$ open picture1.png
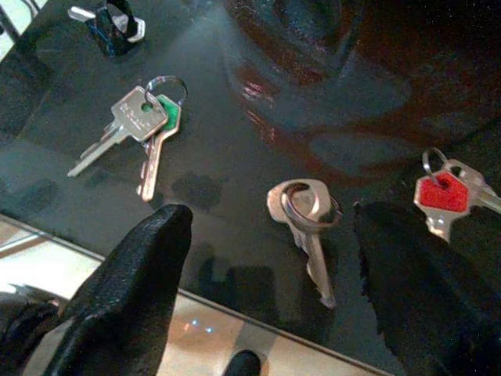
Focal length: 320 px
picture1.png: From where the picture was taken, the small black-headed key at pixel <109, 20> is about 0.155 m away.
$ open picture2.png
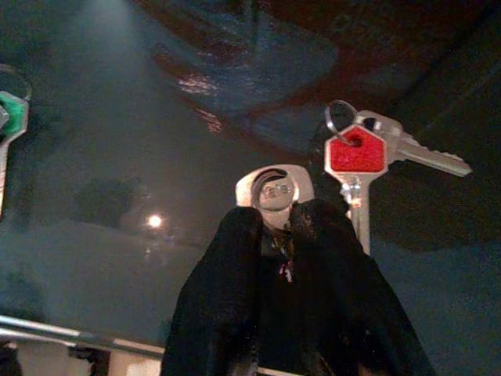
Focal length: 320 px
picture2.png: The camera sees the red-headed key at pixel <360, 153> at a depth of 0.109 m.
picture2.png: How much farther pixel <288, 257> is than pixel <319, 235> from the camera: 0.023 m.
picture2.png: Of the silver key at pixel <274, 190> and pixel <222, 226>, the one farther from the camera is the silver key at pixel <274, 190>.
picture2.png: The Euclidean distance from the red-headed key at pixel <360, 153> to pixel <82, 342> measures 0.112 m.
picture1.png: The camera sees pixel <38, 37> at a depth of 0.164 m.
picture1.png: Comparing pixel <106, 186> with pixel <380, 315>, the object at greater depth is pixel <106, 186>.
